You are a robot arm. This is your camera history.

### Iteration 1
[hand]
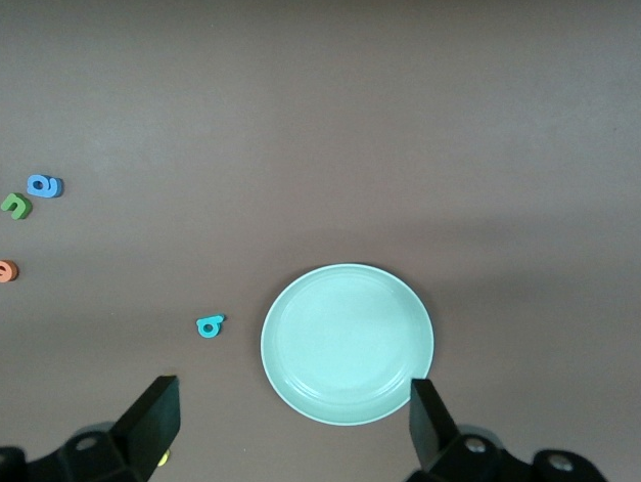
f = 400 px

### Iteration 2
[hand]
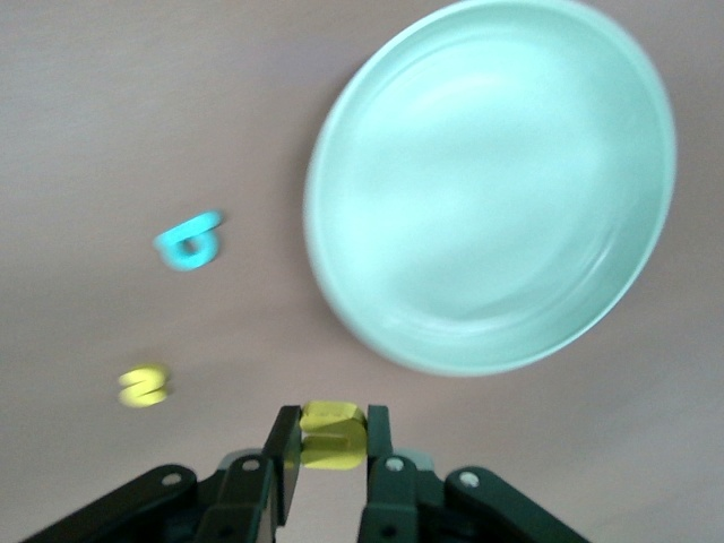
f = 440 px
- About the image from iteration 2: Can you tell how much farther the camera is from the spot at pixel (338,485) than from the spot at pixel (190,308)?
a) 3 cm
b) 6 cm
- b)
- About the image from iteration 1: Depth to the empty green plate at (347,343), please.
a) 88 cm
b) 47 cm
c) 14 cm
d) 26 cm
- b)
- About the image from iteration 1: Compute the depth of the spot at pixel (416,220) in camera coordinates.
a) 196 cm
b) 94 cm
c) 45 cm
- c)
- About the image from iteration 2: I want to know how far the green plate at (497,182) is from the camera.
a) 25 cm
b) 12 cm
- a)
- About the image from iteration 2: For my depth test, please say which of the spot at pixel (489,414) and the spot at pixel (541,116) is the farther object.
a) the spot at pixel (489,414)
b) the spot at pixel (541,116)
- a)
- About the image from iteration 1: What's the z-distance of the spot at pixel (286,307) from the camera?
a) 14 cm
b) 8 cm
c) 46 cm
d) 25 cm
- c)
